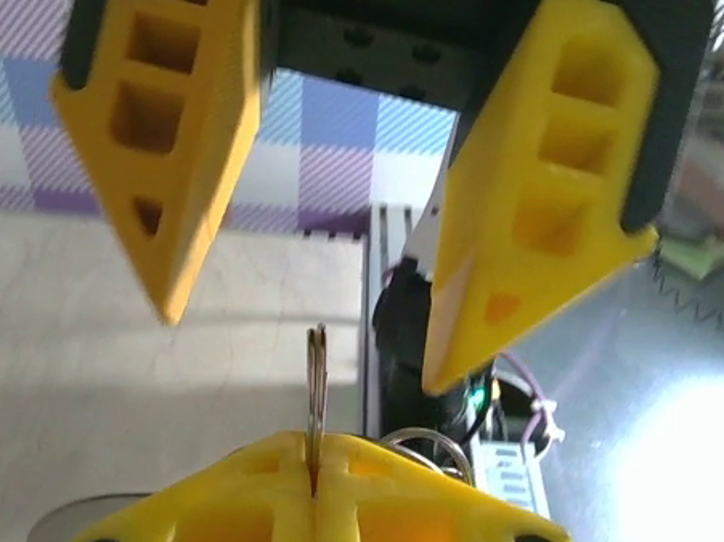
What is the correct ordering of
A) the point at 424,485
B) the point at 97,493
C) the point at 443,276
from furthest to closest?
1. the point at 97,493
2. the point at 443,276
3. the point at 424,485

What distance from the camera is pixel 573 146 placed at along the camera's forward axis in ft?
0.324

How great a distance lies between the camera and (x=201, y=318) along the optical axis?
1.975ft

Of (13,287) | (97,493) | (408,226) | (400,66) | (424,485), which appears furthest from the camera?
(408,226)

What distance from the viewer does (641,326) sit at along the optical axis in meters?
0.648

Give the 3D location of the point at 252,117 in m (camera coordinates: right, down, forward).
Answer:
(-0.023, -0.033, 0.131)

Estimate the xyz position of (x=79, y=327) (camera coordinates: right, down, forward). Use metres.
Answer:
(-0.266, 0.054, 0.576)

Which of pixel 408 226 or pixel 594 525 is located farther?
pixel 408 226

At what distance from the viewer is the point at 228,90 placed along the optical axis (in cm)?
9.9

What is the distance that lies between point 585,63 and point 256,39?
56 mm

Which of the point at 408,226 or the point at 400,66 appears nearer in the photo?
the point at 400,66

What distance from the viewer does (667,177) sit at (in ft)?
0.315

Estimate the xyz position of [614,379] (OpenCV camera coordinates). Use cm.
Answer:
(22.4, 9.6, 58.7)

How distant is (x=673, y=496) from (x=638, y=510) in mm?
33

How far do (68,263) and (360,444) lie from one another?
64.1 cm

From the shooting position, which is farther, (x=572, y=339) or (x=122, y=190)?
(x=572, y=339)

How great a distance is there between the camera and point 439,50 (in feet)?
0.448

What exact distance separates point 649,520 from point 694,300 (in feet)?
0.921

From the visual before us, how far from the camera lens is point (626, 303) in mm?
675

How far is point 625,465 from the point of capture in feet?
1.695

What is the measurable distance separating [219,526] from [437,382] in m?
0.043

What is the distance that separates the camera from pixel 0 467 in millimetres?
456

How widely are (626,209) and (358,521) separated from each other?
59mm
